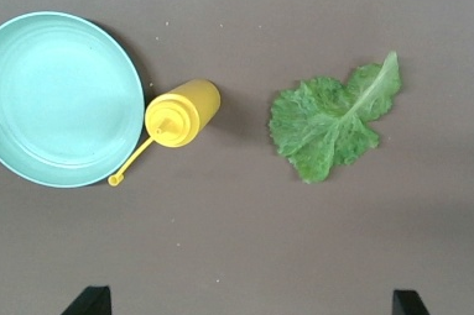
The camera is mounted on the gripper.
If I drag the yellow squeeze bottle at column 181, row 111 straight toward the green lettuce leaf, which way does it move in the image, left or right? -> right
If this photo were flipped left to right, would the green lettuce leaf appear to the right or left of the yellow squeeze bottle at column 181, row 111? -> left
